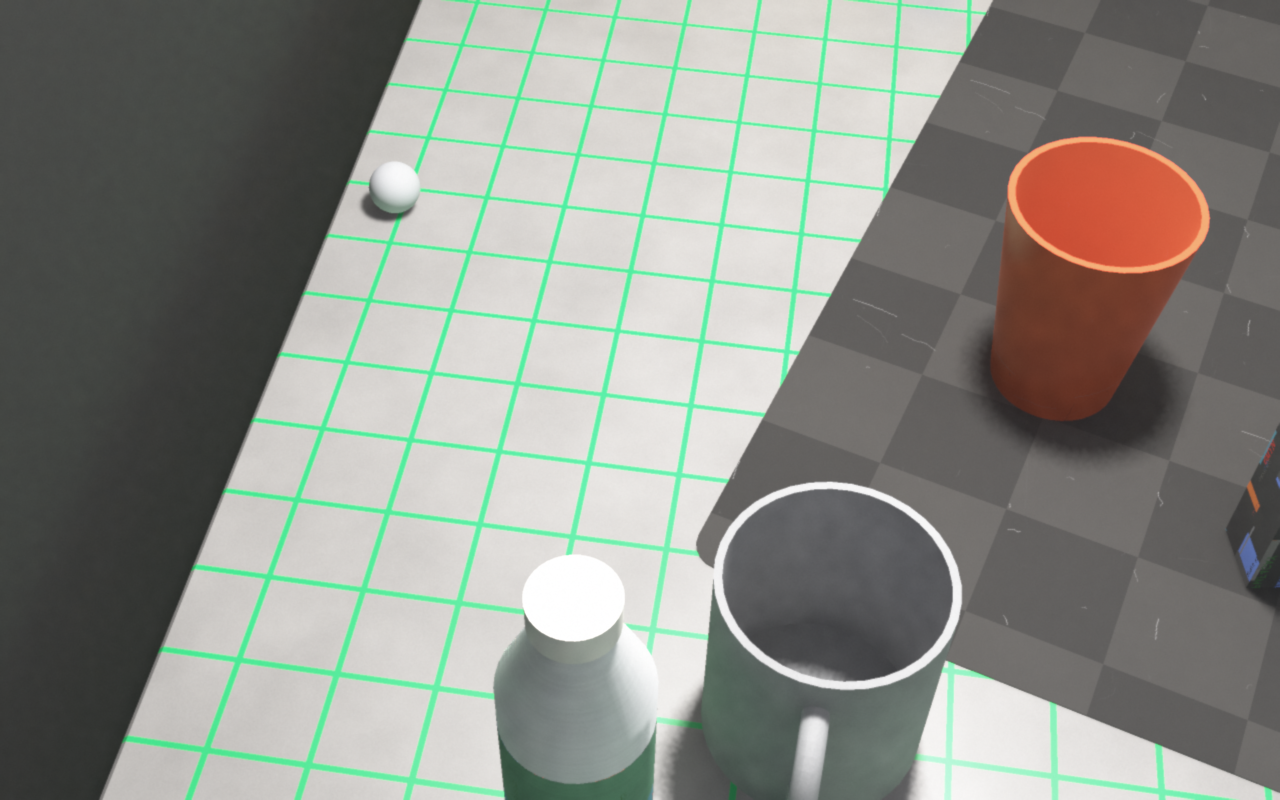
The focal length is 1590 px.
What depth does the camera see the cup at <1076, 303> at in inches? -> Depth: 26.1 inches.
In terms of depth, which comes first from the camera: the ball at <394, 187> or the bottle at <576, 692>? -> It's the bottle.
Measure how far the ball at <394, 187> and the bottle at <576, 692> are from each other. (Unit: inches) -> Approximately 15.2 inches.
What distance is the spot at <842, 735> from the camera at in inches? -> The camera is 21.9 inches from the spot at <842, 735>.
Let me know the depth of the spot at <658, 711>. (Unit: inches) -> I'd estimate 24.9 inches.
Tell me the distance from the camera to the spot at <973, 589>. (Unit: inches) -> 26.5 inches, roughly.
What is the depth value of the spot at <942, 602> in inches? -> The camera is 22.7 inches from the spot at <942, 602>.
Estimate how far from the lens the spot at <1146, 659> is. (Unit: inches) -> Approximately 25.7 inches.
